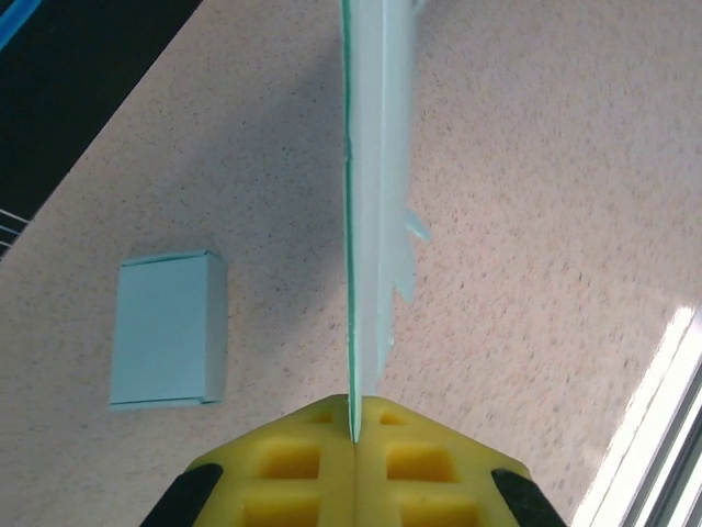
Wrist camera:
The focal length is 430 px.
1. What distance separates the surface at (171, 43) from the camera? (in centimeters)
59.4 centimetres
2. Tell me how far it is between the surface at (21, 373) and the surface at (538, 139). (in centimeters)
63.9 centimetres
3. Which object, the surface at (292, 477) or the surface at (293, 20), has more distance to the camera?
the surface at (293, 20)
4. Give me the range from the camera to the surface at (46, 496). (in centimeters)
44.4 centimetres
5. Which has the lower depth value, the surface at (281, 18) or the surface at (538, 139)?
the surface at (538, 139)
